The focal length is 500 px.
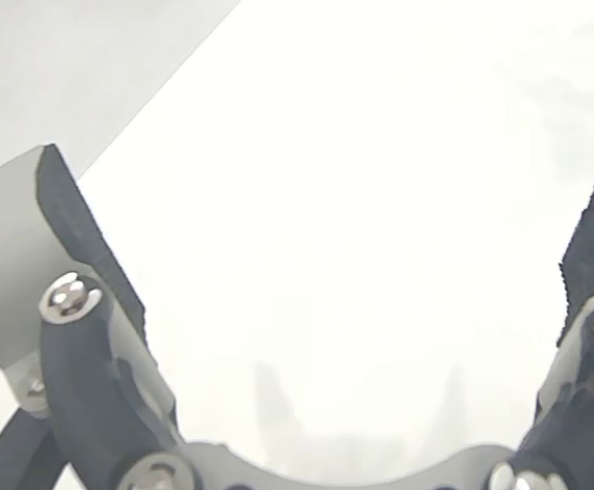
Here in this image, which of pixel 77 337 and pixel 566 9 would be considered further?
pixel 566 9

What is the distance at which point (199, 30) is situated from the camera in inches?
51.73

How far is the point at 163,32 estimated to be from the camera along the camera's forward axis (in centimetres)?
131.7

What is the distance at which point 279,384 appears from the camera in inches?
12.62

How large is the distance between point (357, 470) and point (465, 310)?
0.396 ft

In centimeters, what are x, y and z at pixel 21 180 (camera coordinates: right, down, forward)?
(-5.5, -1.3, 10.2)

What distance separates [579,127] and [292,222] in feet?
0.87

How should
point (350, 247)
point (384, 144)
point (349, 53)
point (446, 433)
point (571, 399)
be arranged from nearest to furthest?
1. point (571, 399)
2. point (446, 433)
3. point (350, 247)
4. point (384, 144)
5. point (349, 53)

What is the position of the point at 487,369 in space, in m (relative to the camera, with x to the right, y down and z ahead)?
(0.122, 0.079, 0.322)

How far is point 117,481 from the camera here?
6.9 cm

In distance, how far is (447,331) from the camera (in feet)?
1.09

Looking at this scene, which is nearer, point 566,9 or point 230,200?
point 230,200

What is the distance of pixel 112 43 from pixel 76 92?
0.18 m

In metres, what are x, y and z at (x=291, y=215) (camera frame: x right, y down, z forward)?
(-0.004, -0.022, 0.374)

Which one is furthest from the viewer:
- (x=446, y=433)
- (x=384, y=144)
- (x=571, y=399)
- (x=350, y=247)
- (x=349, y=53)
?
(x=349, y=53)

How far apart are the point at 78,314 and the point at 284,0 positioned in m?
0.47

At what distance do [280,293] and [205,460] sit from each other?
0.28 meters

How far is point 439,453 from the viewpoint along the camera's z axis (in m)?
0.30

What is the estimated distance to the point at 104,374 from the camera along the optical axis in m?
0.08

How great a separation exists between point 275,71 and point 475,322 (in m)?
0.27

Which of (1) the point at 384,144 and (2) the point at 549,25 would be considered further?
(2) the point at 549,25

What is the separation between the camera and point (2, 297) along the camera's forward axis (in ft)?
0.30

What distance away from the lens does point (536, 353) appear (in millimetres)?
325
